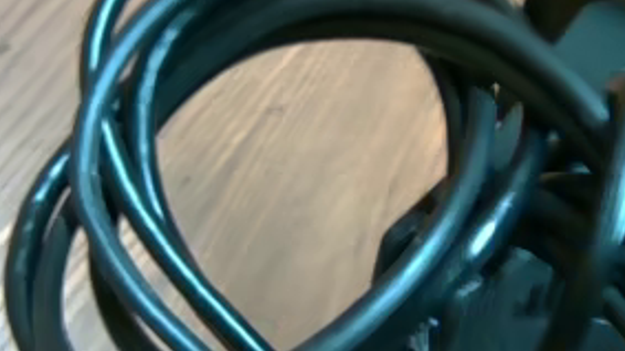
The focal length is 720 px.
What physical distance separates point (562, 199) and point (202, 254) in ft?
1.107

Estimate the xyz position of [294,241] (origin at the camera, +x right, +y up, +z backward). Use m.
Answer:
(-0.009, -0.041, -0.446)

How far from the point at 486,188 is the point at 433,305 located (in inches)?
0.71

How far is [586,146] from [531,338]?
4.1 centimetres

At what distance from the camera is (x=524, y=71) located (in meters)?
0.095

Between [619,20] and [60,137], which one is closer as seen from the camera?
[619,20]

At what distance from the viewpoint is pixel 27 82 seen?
0.413 m

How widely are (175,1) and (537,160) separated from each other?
0.198ft

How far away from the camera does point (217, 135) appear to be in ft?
1.485

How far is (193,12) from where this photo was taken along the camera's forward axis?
0.385ft

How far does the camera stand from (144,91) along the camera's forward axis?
0.114 m

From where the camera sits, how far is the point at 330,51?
0.525 m

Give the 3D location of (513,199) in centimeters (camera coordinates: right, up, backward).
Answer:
(2.7, -0.3, -9.5)

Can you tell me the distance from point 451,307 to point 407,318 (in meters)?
0.013

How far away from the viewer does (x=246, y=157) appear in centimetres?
45.5

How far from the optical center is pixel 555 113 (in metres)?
0.094

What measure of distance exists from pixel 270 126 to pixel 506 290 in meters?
0.374

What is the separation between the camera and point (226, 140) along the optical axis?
453 millimetres

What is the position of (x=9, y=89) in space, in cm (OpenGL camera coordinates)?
(-15.6, 4.4, -40.8)
